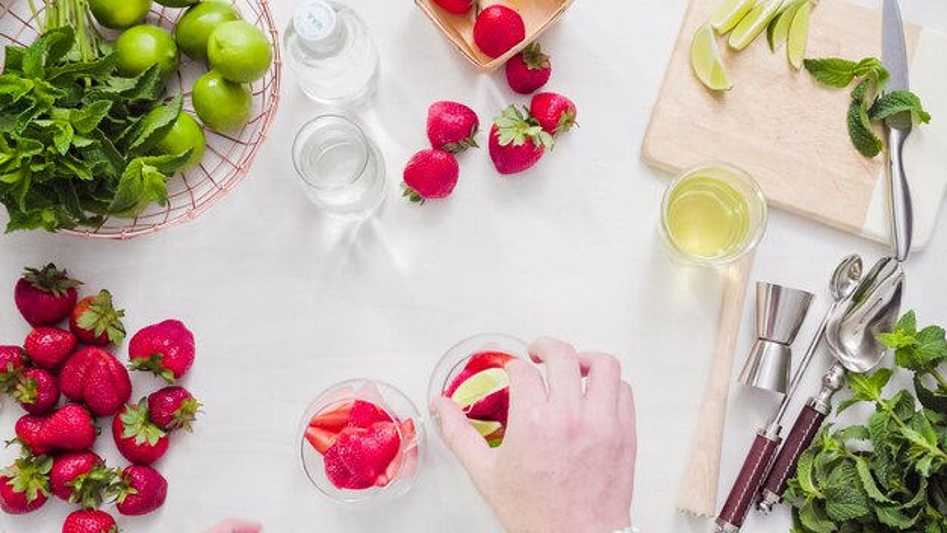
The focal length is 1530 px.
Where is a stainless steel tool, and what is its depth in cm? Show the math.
Location: (849, 358)
Edges: (761, 509), (897, 261)
Size in pixels = sqrt((897 - 761)**2 + (509 - 261)**2) = 283 px
Actual size ~ 19.6 cm
Depth = focal length * actual size / size in pixels = 1530 * 19.6 / 283 = 106.0 cm
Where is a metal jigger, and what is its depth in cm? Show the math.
Location: (775, 336)
Edges: (763, 388), (785, 286)
Size in pixels = sqrt((785 - 763)**2 + (388 - 286)**2) = 104 px
Actual size ~ 7.2 cm
Depth = focal length * actual size / size in pixels = 1530 * 7.2 / 104 = 105.9 cm
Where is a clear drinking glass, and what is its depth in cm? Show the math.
Location: (398, 464)
Edges: (351, 506), (381, 382)
Size in pixels = sqrt((381 - 351)**2 + (506 - 382)**2) = 128 px
Actual size ~ 8.5 cm
Depth = focal length * actual size / size in pixels = 1530 * 8.5 / 128 = 101.6 cm
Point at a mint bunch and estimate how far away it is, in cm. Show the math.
Location: (866, 97)
Edges: (807, 59), (925, 123)
Size in pixels = sqrt((925 - 807)**2 + (123 - 59)**2) = 134 px
Actual size ~ 9.4 cm
Depth = focal length * actual size / size in pixels = 1530 * 9.4 / 134 = 107.3 cm
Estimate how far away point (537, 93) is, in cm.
108.2
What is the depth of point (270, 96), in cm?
105.4
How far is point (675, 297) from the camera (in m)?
1.073
